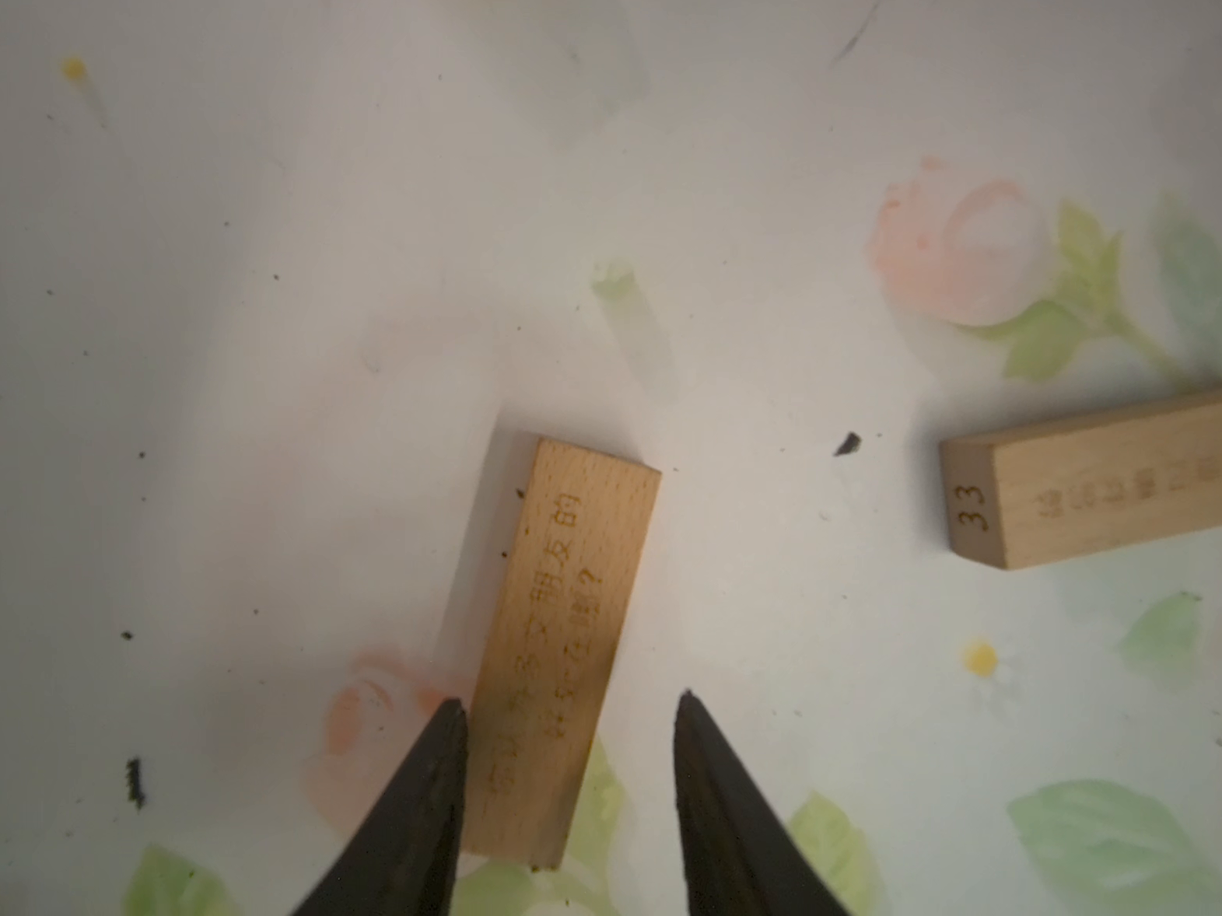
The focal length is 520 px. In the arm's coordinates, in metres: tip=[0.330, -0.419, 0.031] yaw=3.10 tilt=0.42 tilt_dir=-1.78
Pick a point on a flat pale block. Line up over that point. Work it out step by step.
Flat pale block: at (565, 606)
Spot straight below the gripper: (573, 712)
Offset right in the picture ≈ -0.002 m
Offset up in the picture ≈ 0.019 m
Picture right, in the arm's axes = (cos(yaw), sin(yaw)) = (cos(3.10), sin(3.10)) = (-0.999, 0.042)
Picture up, in the arm's axes = (-sin(yaw), cos(yaw)) = (-0.042, -0.999)
Move = offset right × picture right + offset up × picture up = -0.002 × (-0.999, 0.042) + 0.019 × (-0.042, -0.999) = (0.001, -0.019) m
New position = tip + move = (0.330, -0.419) + (0.001, -0.019) = (0.331, -0.438) m
Distance to move = √(0.001² + (-0.019)²) = 0.019 m
Lined up before the move (within 0.02 m)? 0.019 < 0.02, so yes
